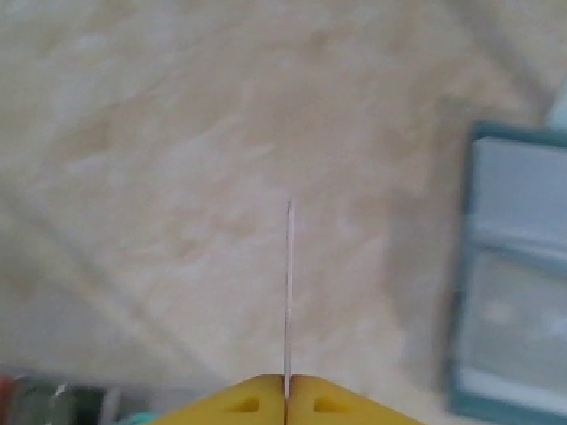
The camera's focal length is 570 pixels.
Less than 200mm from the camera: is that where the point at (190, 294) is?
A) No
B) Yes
A
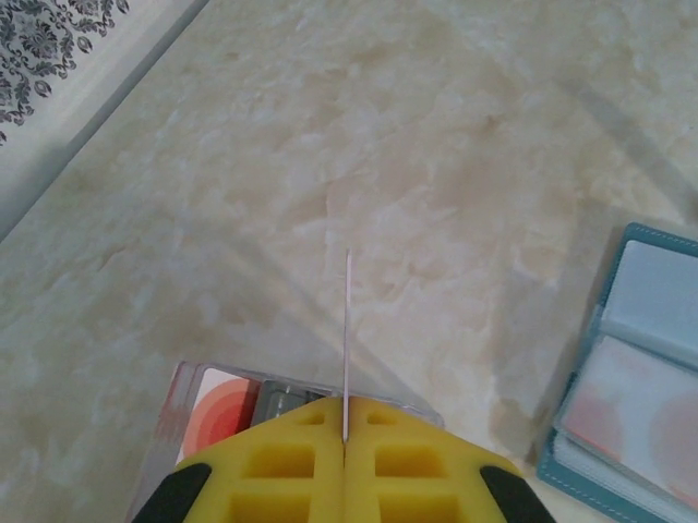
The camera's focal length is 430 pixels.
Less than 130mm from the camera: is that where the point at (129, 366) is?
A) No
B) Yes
A
